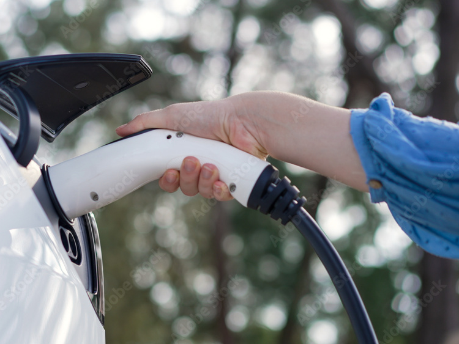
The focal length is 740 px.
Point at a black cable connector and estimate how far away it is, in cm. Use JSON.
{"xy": [275, 196], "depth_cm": 72.5}
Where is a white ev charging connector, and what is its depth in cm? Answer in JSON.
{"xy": [147, 167], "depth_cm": 72.6}
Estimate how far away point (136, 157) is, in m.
0.720
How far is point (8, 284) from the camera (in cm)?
53.2
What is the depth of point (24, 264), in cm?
54.9
